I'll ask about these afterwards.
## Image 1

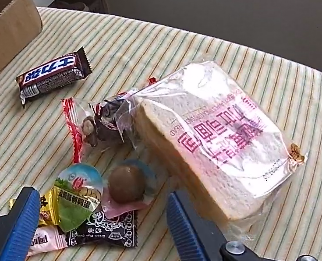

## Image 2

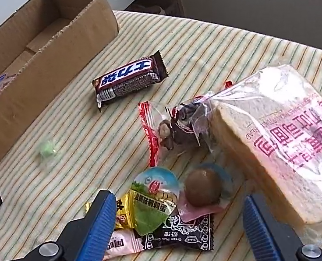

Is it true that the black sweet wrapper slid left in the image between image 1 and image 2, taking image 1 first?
no
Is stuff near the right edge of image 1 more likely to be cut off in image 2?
yes
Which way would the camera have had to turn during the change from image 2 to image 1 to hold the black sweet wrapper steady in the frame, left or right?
left
